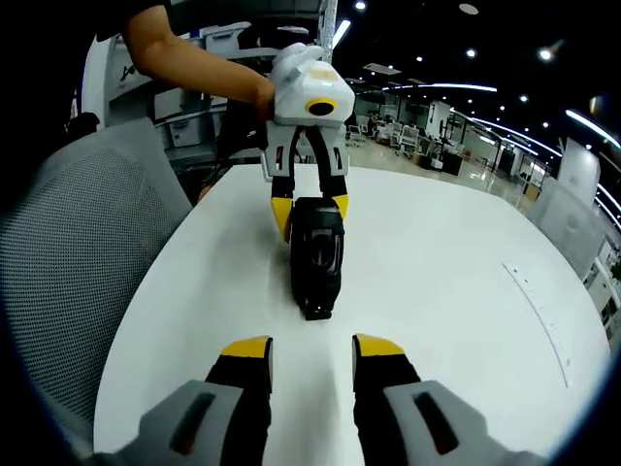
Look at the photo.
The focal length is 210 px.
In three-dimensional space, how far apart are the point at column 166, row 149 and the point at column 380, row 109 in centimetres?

about 580.0 cm

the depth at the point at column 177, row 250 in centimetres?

about 23.7 cm

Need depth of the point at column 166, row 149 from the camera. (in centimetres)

about 112.6 cm

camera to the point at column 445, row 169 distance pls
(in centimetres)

about 381.3 cm

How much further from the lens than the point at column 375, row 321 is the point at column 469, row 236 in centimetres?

about 14.8 cm

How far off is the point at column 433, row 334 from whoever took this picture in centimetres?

about 16.8 cm

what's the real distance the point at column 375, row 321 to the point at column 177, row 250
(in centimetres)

about 26.2 cm

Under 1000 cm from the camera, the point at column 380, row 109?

yes

